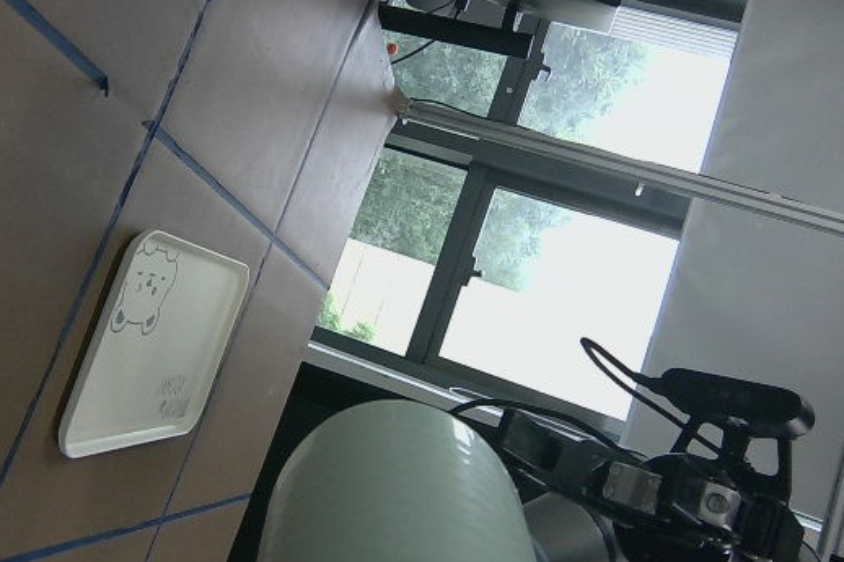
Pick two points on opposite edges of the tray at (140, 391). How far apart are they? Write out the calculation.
True size: about 22.6 cm
Opposite edges: (120, 447), (194, 244)
Size in pixels = sqrt((194 - 120)^2 + (447 - 244)^2) = 216 px
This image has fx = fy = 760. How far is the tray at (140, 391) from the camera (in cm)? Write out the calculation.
Depth = focal length * true size / size in pixels = 760 * 22.6 / 216 = 79.5 cm
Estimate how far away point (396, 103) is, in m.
1.47
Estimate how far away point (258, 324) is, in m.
1.11
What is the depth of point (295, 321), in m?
1.29
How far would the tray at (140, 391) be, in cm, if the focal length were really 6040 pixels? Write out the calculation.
Depth = focal length * true size / size in pixels = 6040 * 22.6 / 216 = 632.0 cm
